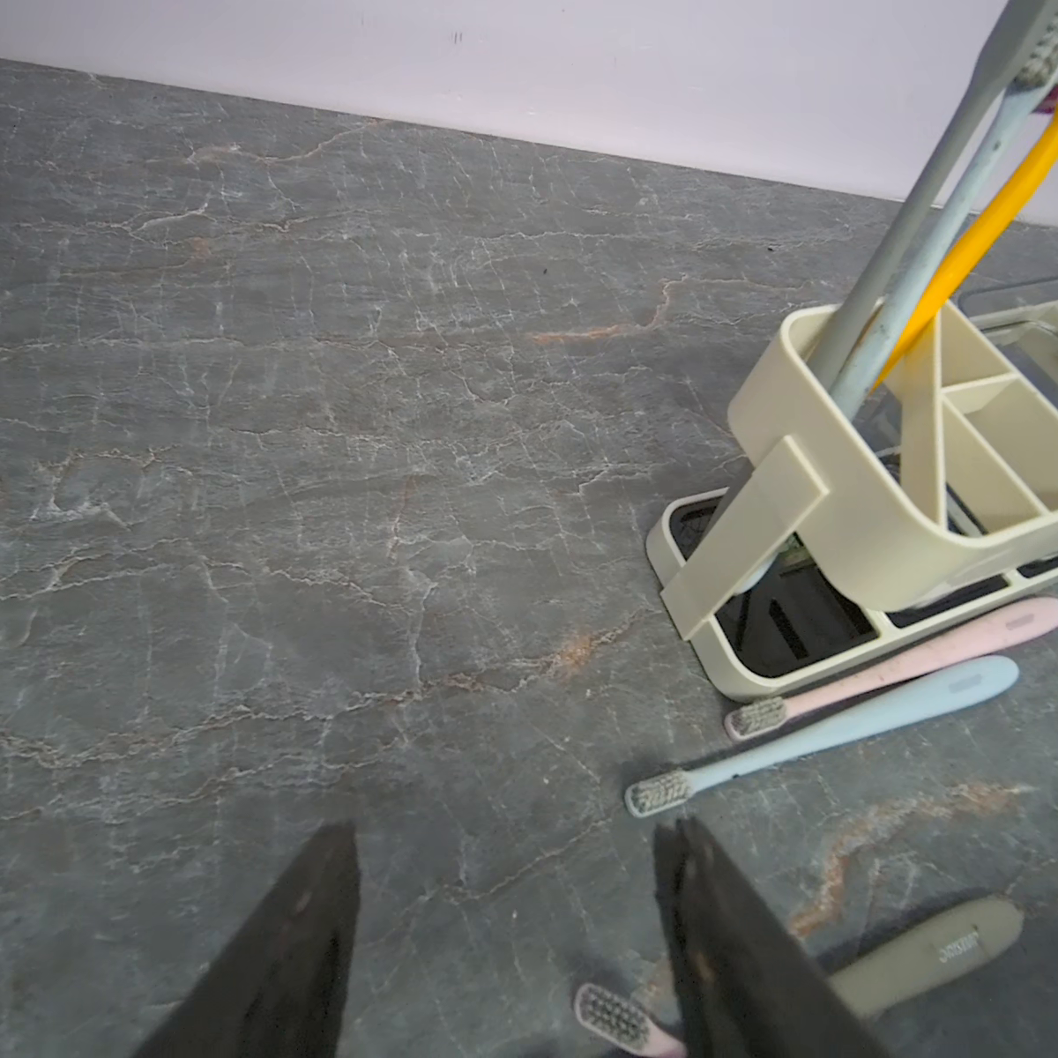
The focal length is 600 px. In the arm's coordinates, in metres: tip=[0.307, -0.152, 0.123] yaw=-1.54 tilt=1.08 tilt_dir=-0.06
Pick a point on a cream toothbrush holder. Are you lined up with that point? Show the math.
Cream toothbrush holder: at (836, 513)
Where the gripper would land, going straight down: (439, 908)
Error right in the image ≈ 0.096 m
Error up in the image ≈ 0.082 m
Image right, in the arm's axes = (cos(yaw), sin(yaw)) = (cos(-1.54), sin(-1.54)) = (0.031, -1.000)
Image up, in the arm's axes = (-sin(yaw), cos(yaw)) = (1.000, 0.031)
Move = error right * image right + error up * image up = 0.096 * (0.031, -1.000) + 0.082 * (1.000, 0.031) = (0.085, -0.093) m
New position = tip + move = (0.307, -0.152) + (0.085, -0.093) = (0.392, -0.245) m
Length of the move = sqrt(0.085^2 + (-0.093)^2) = 0.126 m
Lined up (within 0.02 m)? 0.126 >= 0.02, so no
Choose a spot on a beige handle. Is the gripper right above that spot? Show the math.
Beige handle: at (928, 958)
Where the gripper would land, going straight down: (439, 908)
Error right in the image ≈ 0.160 m
Error up in the image ≈ -0.012 m
Image right, in the arm's axes = (cos(yaw), sin(yaw)) = (cos(-1.54), sin(-1.54)) = (0.031, -1.000)
Image up, in the arm's axes = (-sin(yaw), cos(yaw)) = (1.000, 0.031)
Move = error right * image right + error up * image up = 0.160 * (0.031, -1.000) + (-0.012) * (1.000, 0.031) = (-0.007, -0.160) m
New position = tip + move = (0.307, -0.152) + (-0.007, -0.160) = (0.300, -0.312) m
Length of the move = sqrt((-0.007)^2 + (-0.160)^2) = 0.160 m
Lined up (within 0.02 m)? 0.160 >= 0.02, so no
